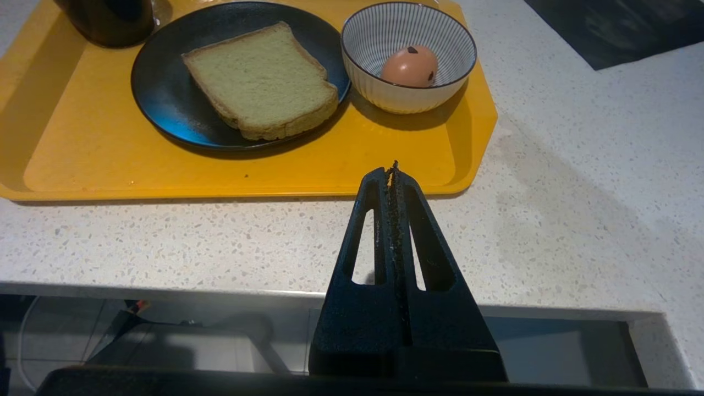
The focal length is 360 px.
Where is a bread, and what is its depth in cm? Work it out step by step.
Pixel: (257, 75)
Edge pixels: (216, 110), (310, 54)
Apparent span = √((310 − 216)² + (110 − 54)²) = 109 px
True span ≈ 9.7 cm
Distance = focal length × true span / apparent span = 360 × 9.7 / 109 = 32.0 cm
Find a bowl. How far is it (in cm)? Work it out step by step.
Pixel: (394, 25)
Edge pixels: (344, 63), (475, 50)
Apparent span = √((475 − 344)² + (63 − 50)²) = 132 px
True span ≈ 11.9 cm
Distance = focal length × true span / apparent span = 360 × 11.9 / 132 = 32.5 cm
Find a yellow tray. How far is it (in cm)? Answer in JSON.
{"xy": [84, 150], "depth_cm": 29.9}
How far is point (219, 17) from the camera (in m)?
0.359
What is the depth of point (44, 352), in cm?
100.1
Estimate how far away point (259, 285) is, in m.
0.258
